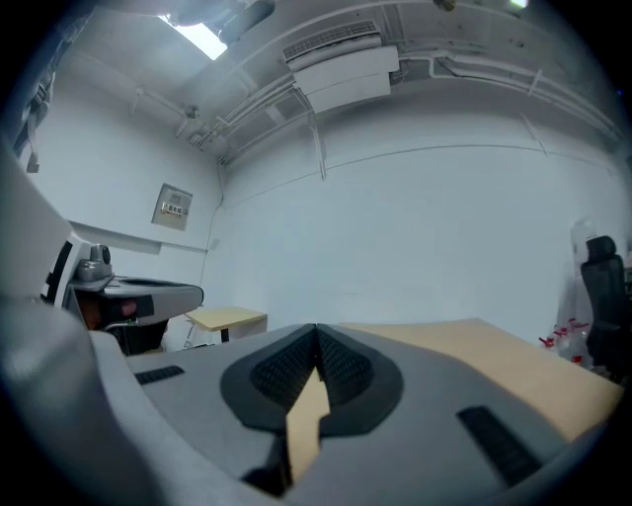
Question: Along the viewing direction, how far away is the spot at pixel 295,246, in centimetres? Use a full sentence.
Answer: Measured from the camera, the spot at pixel 295,246 is 121.4 centimetres away.

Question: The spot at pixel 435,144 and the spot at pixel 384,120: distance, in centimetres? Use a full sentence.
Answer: The Euclidean distance from the spot at pixel 435,144 to the spot at pixel 384,120 measures 51.3 centimetres.

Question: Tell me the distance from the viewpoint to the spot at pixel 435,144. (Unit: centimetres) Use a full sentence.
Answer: From the viewpoint of this photo, the spot at pixel 435,144 is 81.8 centimetres away.

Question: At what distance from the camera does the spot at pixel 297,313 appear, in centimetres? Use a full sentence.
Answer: The spot at pixel 297,313 lies at roughly 113.1 centimetres from the camera.

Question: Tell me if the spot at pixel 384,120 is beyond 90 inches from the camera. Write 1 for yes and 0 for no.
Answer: 0

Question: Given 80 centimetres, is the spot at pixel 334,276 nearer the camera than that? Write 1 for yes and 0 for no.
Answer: 0

